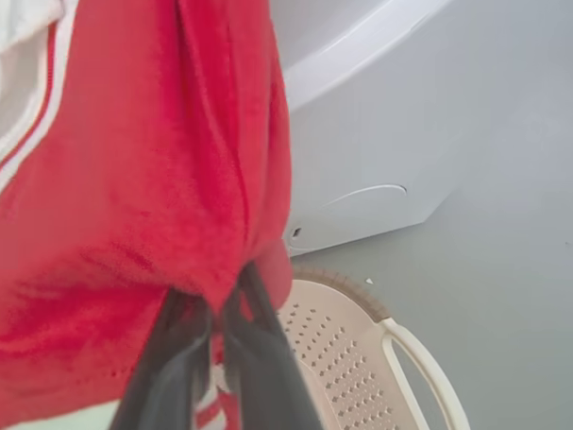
distance camera the basket at (362, 361)
Use centimeters. 38.0
Tell me how much more distant the spot at pixel (560, 174) is than the spot at pixel (304, 49). Use centimeters. 38.1
From where this photo was taken, how far away is the spot at pixel (572, 82) in centimeters? 72.2
Please tell me the depth of the spot at pixel (470, 389) as seen from the camera. Use centimeters. 46.8
does the camera sit more than 80 centimetres from the spot at pixel (313, 335)
(yes/no) No
What is the depth value of the spot at pixel (315, 259) in centimeters? 50.1
